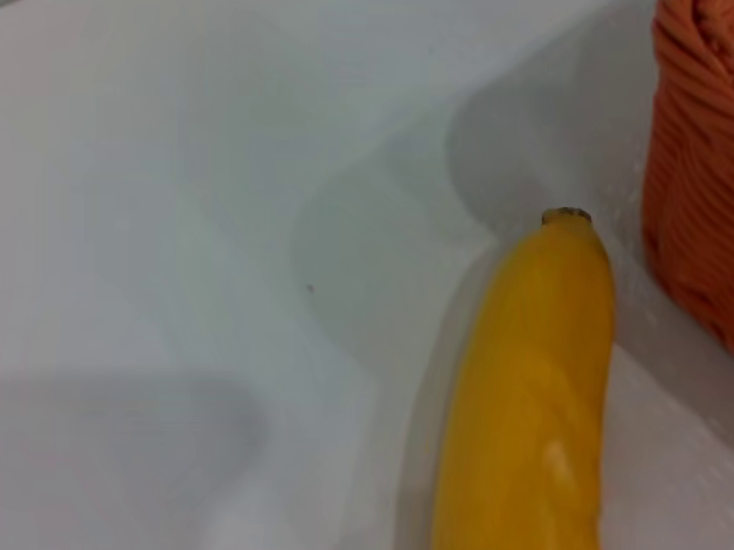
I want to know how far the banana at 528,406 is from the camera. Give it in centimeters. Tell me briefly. Somewhere near 21 centimetres.
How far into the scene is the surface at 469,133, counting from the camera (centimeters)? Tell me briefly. Depth: 29 centimetres.
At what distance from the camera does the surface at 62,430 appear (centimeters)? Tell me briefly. 22 centimetres or so.
